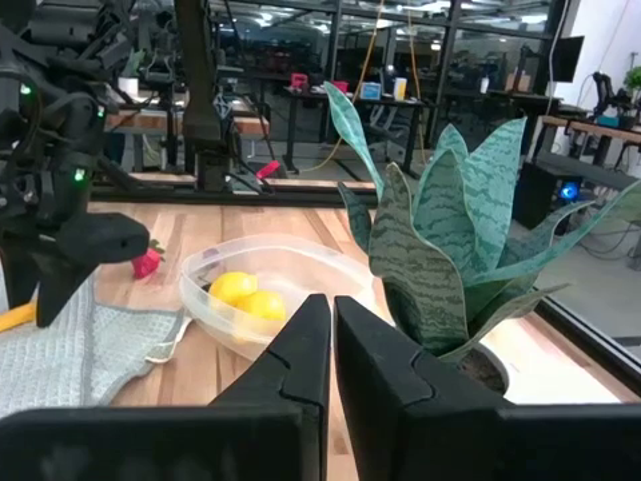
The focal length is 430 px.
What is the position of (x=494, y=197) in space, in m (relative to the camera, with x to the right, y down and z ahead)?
(0.115, -0.029, 0.292)

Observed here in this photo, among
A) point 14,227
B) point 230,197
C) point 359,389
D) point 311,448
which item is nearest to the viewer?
point 311,448

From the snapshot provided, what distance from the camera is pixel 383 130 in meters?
4.075

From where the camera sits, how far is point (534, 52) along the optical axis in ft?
12.042

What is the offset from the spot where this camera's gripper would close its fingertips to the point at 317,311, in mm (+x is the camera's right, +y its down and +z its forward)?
(-6, -3, -15)

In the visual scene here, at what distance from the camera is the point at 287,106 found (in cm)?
420.9

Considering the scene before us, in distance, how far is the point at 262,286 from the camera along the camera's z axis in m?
0.482

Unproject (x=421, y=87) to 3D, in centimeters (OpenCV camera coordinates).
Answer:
(92.5, -141.0, 404.5)

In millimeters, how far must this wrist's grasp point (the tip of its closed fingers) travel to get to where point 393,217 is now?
97

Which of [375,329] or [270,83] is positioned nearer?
[375,329]

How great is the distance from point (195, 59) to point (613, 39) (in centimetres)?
459.0

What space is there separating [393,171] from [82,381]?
28.2cm

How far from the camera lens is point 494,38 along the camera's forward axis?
157.12 inches

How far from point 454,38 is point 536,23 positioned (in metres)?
0.736

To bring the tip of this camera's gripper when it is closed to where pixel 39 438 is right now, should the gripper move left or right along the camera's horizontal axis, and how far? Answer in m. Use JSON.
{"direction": "left", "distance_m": 0.028}

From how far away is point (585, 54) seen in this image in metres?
3.966

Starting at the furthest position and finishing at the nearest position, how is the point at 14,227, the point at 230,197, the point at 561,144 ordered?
the point at 561,144 > the point at 230,197 > the point at 14,227

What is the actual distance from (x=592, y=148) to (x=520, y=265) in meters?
4.045

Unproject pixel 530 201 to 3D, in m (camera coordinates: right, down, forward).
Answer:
(1.677, -0.315, 3.542)

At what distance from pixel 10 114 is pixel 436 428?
0.354 m

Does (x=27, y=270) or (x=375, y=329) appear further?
(x=27, y=270)

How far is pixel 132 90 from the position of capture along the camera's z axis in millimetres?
1757

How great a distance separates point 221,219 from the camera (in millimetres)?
674

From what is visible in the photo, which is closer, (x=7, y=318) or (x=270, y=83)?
(x=7, y=318)

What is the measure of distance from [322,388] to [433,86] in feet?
14.265

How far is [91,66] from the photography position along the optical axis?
0.351m

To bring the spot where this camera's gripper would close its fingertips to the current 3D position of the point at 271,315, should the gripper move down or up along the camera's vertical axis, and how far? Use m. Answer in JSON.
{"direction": "down", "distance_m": 0.046}
